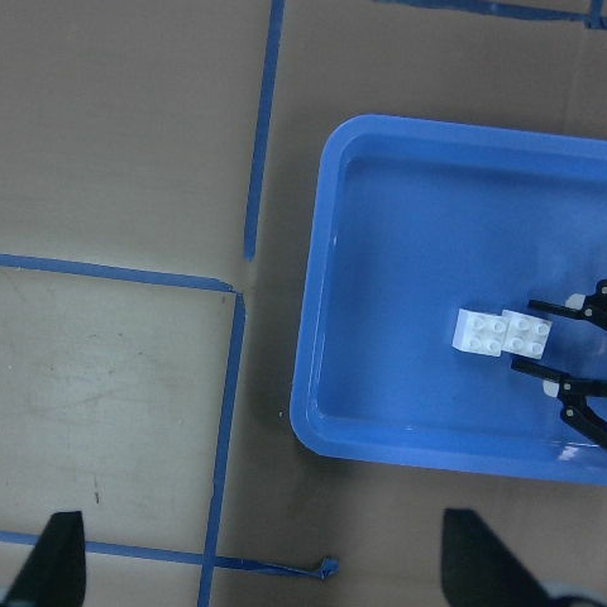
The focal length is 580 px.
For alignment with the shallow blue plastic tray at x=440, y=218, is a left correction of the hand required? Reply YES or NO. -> NO.
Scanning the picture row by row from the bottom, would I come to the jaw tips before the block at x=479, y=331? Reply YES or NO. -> YES.
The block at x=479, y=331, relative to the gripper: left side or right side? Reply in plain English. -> Measured against the claw, the block at x=479, y=331 lies right.
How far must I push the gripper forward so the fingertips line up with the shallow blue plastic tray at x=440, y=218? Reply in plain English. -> The gripper's remaining advance to be level with the shallow blue plastic tray at x=440, y=218 is 0.325 m.
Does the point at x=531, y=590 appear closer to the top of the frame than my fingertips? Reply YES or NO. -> NO.
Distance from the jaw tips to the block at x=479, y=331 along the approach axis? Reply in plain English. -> Only counting the approach direction, the block at x=479, y=331 is forward of the fingertip plane by 0.305 m.
